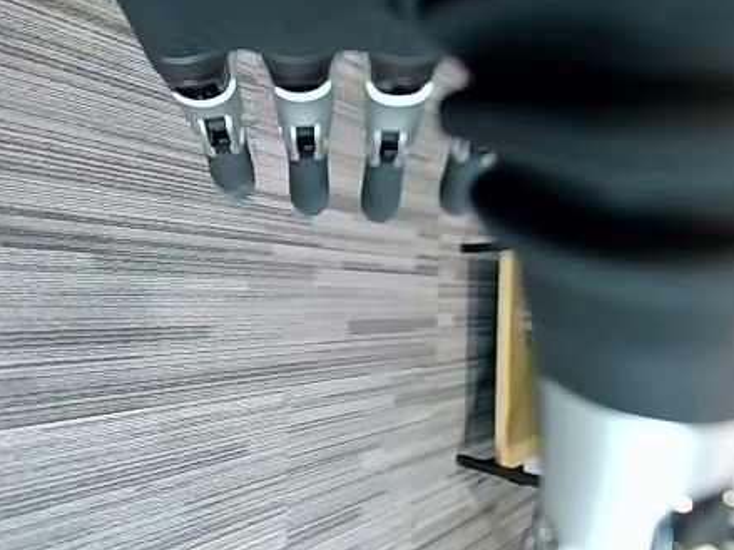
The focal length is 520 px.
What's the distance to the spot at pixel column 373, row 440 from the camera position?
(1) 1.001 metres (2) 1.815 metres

1

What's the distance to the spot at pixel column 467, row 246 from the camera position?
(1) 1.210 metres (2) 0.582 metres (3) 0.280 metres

1

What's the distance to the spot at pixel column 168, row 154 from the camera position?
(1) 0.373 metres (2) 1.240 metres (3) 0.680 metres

3

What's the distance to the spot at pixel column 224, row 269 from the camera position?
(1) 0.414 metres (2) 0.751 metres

2

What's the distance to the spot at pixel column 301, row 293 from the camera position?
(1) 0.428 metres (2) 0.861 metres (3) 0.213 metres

2

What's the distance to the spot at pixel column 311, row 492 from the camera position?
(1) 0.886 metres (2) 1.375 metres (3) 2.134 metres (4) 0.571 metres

1

